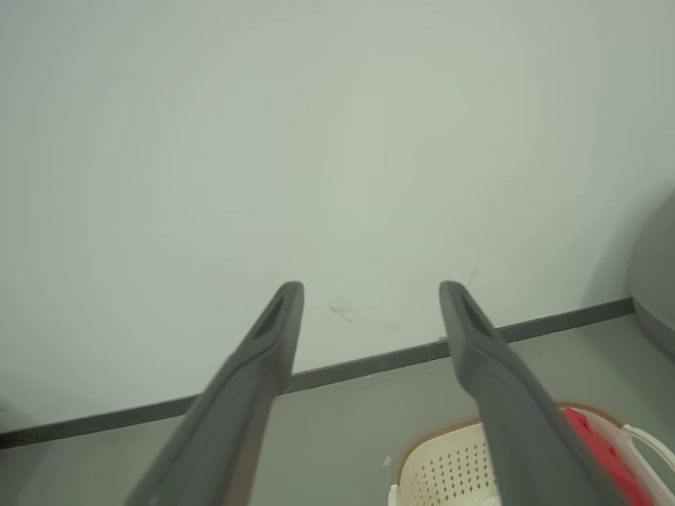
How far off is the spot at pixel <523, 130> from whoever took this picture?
46.8 cm or so.
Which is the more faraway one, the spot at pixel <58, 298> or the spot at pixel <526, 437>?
The spot at pixel <58, 298> is further.
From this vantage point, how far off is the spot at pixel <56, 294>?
59.9 cm, roughly.
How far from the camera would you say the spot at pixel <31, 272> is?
Roughly 57.8 cm.
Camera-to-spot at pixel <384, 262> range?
Estimated at 57.7 cm.
